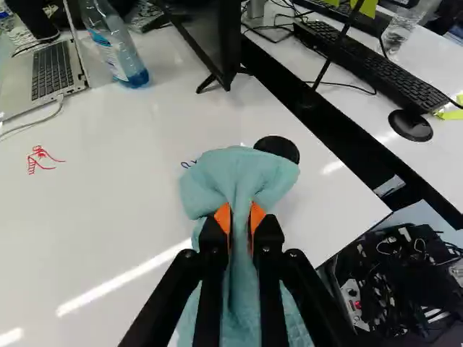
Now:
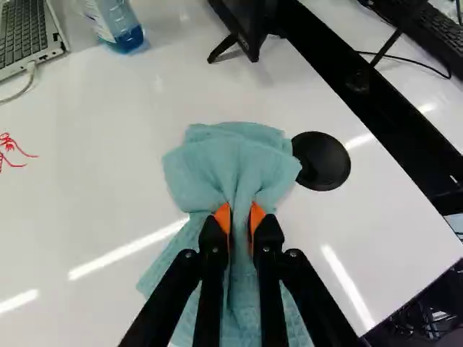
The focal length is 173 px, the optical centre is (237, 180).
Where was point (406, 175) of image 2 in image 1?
[340, 162]
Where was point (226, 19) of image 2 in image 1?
[207, 63]
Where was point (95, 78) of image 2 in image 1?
[111, 106]
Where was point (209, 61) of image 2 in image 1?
[197, 93]
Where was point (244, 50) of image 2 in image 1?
[220, 84]
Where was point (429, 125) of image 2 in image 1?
[357, 128]
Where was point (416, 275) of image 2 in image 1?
[349, 230]
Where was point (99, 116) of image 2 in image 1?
[114, 132]
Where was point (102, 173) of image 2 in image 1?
[116, 171]
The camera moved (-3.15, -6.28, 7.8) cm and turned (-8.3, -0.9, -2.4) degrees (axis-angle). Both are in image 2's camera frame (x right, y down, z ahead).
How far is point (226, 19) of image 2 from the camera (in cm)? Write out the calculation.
Match in image 1: (207, 63)
Lens distortion: small
Without the rotation = (207, 63) rotated by (8.3, 0.9, 2.4) degrees = (212, 21)
Shift in x = 212 - 226 = -14 px
Pixels from centre = 212 - 237 = -25 px
Depth = (focal length * move right - pixels from centre * move ahead) / shift = (173 * (-3.15) - (-25) * 7.8) / (-14) = (-544.95 - (-195)) / (-14) = -349.95 / (-14) = 25.0 cm
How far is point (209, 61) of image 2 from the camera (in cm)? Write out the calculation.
Match in image 1: (197, 93)
Lens distortion: small
Without the rotation = (197, 93) rotated by (8.3, 0.9, 2.4) degrees = (201, 58)
Shift in x = 201 - 209 = -8 px, too small to triangulate
Estimated depth ≈ 29.9 cm
